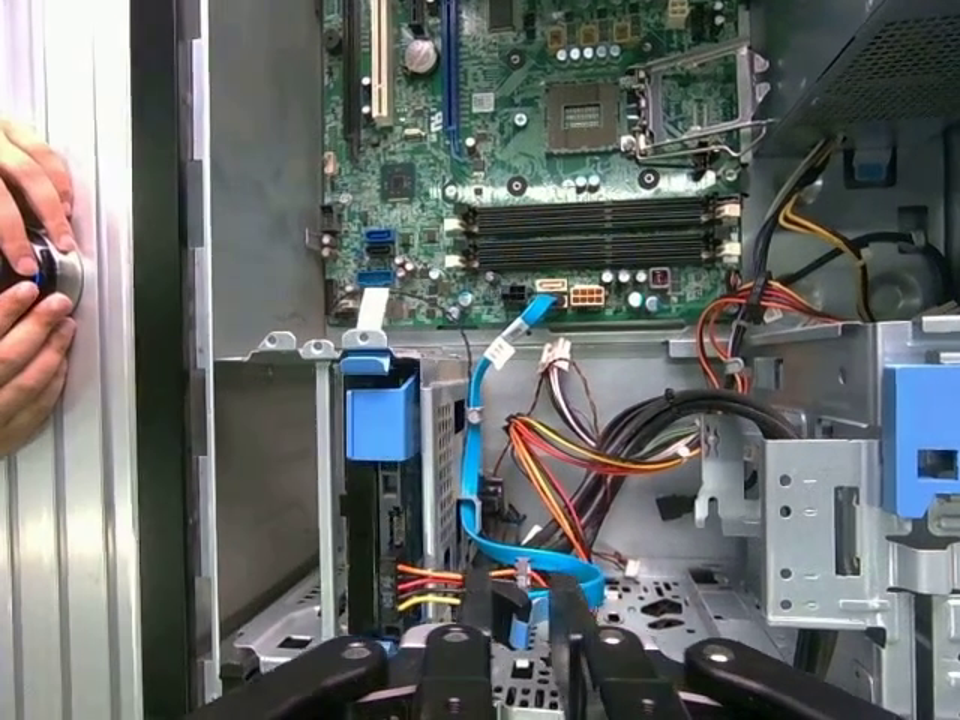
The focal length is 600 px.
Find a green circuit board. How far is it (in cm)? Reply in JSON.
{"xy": [548, 75], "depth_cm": 34.8}
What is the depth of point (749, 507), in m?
0.292
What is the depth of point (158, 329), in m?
0.214
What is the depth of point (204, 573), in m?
0.218
